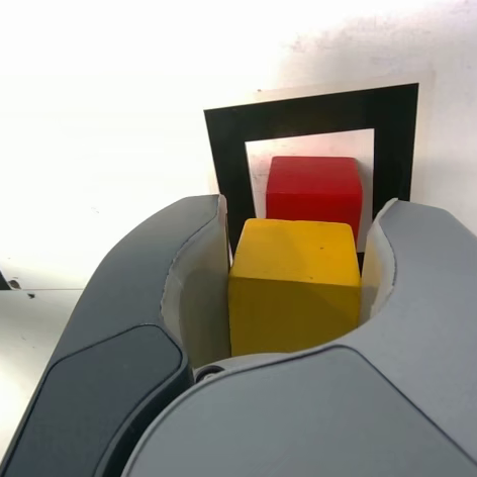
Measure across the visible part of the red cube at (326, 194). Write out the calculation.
Actual span ≈ 4.0 cm
Edge pixels: (266, 186), (362, 200)
Apparent span = √((362 - 266)² + (200 - 186)²) = 97 px
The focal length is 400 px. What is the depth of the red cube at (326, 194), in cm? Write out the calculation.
Distance from the camera = focal length · actual span / apparent span = 400 · 4.0 / 97 = 16.5 cm
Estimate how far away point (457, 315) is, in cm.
6.6
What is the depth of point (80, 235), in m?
0.248
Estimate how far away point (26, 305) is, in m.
0.293
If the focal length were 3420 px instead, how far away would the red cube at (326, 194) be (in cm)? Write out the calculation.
Distance from the camera = focal length · actual span / apparent span = 3420 · 4.0 / 97 = 141.0 cm
